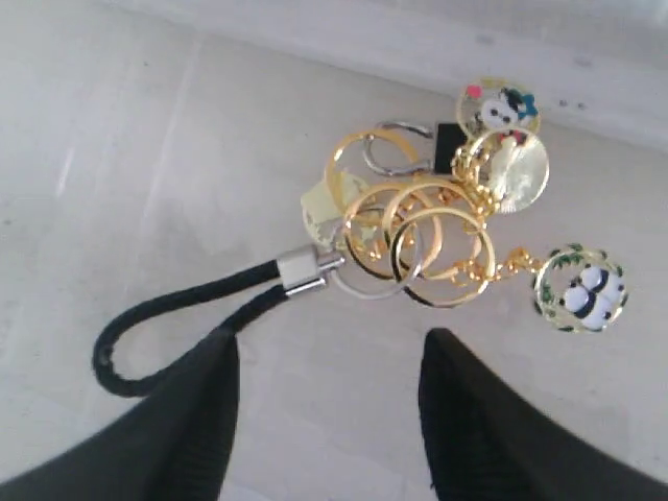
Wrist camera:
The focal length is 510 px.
Report the keys located at (403, 225)'s offset above or below the gripper's aim line in the gripper's own frame. Measure in centimeters. Use a full sentence. Answer: For the arm to point straight at the keys located at (403, 225), its up/down shift in the gripper's own frame is 1.9 centimetres up.
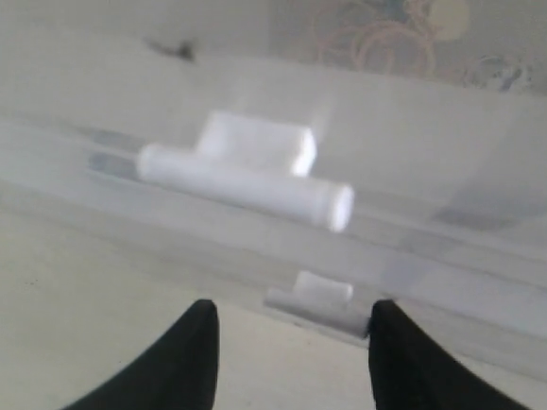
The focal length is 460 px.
Report the tab handle located at (247, 184)'s offset above or below the gripper's aim line in the gripper's own frame. Measure in centimeters. Use a full sentence. Answer: For the arm to point straight at the tab handle located at (247, 184), its up/down shift in the gripper's own frame is 5.4 centimetres up.
